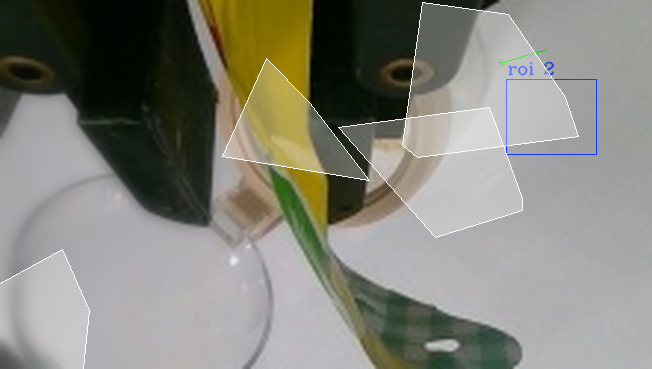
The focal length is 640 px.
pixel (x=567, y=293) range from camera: 296 millimetres
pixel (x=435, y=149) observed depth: 203 millimetres
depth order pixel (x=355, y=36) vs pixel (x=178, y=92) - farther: pixel (x=178, y=92)
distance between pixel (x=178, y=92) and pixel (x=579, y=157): 225 millimetres
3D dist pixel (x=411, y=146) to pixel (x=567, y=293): 140 millimetres
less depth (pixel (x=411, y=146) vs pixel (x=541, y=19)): pixel (x=411, y=146)
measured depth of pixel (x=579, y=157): 274 millimetres
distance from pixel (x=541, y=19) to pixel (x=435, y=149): 98 millimetres
